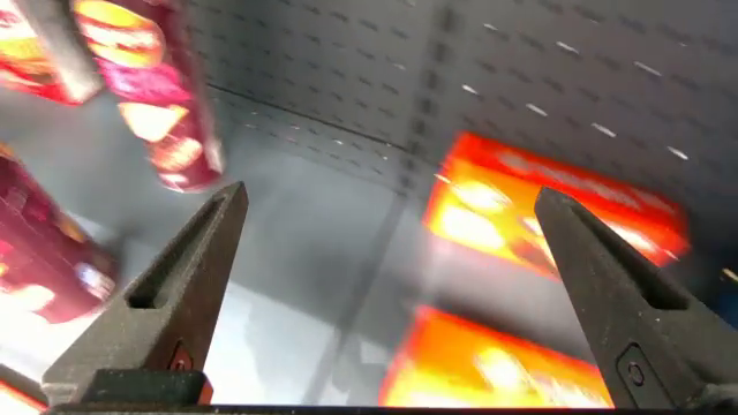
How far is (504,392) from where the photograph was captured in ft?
0.825

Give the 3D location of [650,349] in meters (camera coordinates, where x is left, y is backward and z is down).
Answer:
(-0.054, -0.071, 0.027)

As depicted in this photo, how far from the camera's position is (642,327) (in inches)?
2.88

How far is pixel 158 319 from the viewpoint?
2.76 inches

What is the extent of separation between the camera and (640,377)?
7.4cm

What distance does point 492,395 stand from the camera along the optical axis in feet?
0.828

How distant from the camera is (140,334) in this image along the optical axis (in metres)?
0.067

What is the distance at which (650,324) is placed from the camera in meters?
0.071

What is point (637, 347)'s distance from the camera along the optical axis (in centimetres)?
7.5

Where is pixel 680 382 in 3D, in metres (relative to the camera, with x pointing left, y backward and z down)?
(-0.054, -0.064, 0.030)

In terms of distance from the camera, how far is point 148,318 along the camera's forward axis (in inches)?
2.77

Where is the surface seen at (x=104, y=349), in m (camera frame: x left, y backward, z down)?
(0.045, -0.064, 0.025)
